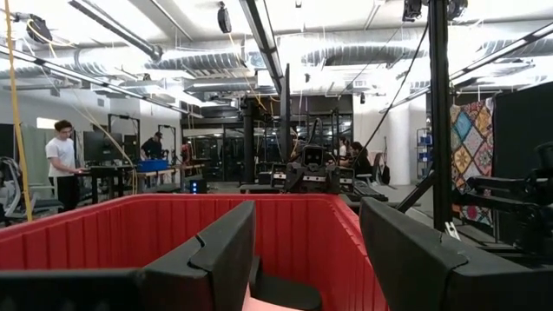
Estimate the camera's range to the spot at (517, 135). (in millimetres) 2889
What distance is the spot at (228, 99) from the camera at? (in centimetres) 622.8
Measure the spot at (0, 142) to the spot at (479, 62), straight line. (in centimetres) 713.7
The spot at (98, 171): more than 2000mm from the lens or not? yes
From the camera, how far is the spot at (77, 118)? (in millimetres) 5227
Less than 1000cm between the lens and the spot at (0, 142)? yes
